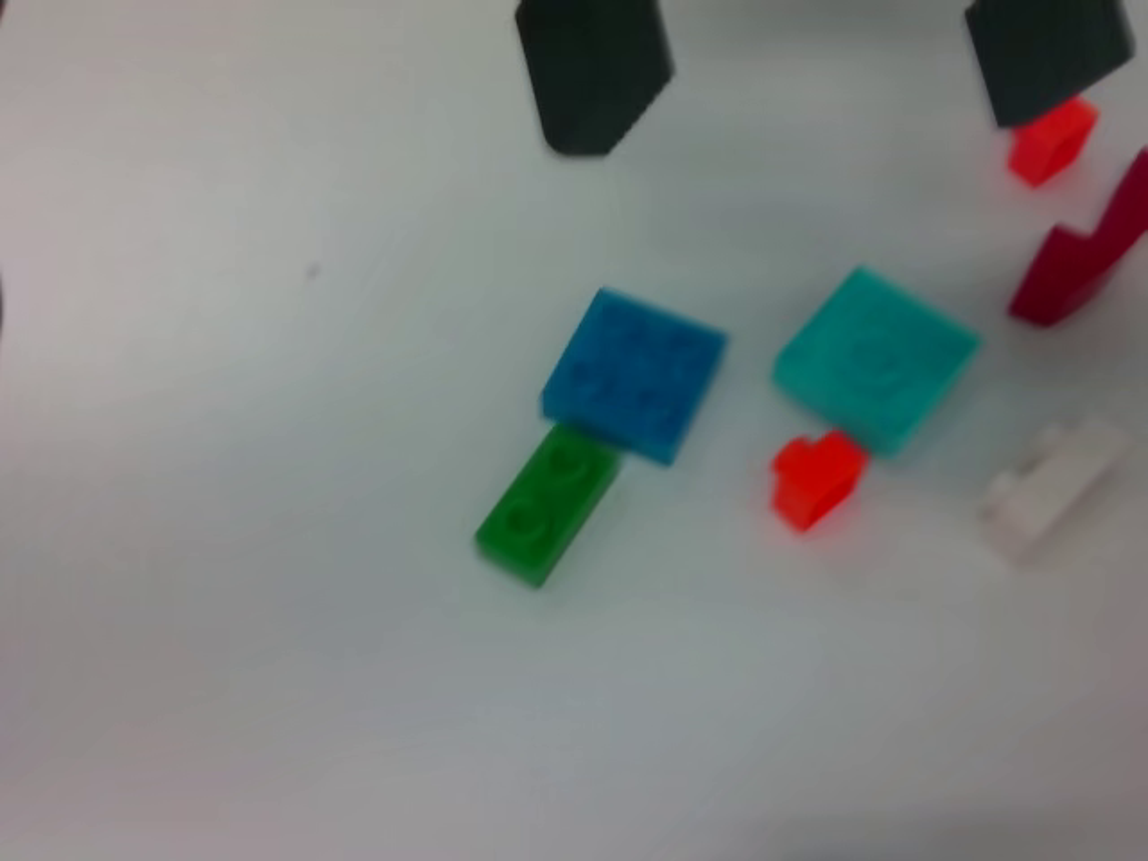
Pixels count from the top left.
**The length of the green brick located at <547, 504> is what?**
3.4 centimetres.

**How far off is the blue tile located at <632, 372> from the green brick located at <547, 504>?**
3.6 centimetres.

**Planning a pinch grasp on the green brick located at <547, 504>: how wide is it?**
1.7 centimetres.

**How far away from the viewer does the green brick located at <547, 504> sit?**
22.7 centimetres.

